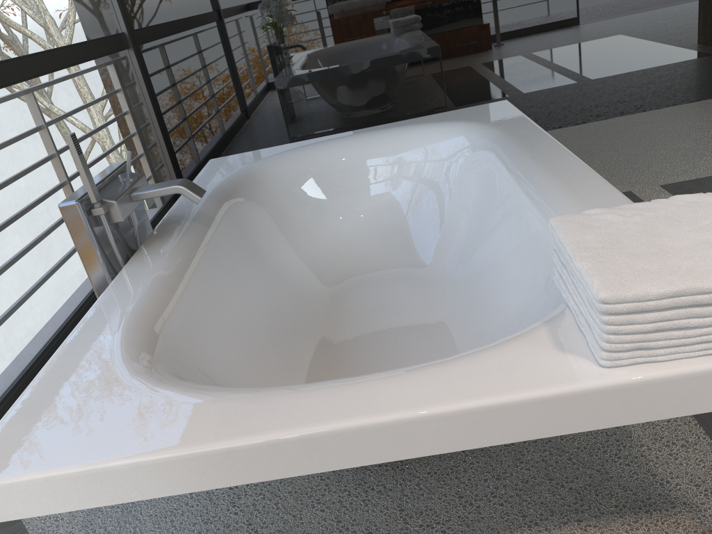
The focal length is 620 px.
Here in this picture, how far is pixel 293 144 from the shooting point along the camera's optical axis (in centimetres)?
268

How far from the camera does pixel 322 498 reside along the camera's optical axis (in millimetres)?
1477

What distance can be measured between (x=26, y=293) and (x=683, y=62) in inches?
178

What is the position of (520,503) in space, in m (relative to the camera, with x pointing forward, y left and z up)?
(1.35, -0.36, -0.53)

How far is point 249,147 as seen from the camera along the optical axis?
12.8 ft

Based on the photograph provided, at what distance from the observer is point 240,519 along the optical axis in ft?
4.82

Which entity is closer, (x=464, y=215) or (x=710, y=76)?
(x=464, y=215)

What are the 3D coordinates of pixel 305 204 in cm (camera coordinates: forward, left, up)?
(254, 21, 23)

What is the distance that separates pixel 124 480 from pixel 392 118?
318cm

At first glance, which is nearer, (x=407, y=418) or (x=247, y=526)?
(x=407, y=418)

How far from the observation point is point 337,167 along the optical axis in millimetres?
2558

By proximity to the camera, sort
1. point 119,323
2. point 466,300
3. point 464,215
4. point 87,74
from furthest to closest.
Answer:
1. point 87,74
2. point 464,215
3. point 466,300
4. point 119,323

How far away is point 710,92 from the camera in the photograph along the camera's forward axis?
377 cm

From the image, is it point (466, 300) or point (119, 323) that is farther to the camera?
point (466, 300)

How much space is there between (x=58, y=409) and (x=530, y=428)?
82 cm

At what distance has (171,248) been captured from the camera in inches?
70.3

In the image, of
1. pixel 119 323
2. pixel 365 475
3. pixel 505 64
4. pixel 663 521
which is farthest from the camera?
pixel 505 64

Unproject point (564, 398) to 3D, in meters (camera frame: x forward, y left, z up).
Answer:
(0.90, -0.30, -0.20)

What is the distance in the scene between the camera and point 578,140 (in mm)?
3582

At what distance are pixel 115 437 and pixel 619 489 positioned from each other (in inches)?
40.7

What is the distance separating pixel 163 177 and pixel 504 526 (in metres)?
6.28

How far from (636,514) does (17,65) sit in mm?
2589

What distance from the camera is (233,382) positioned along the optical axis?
1.60 metres
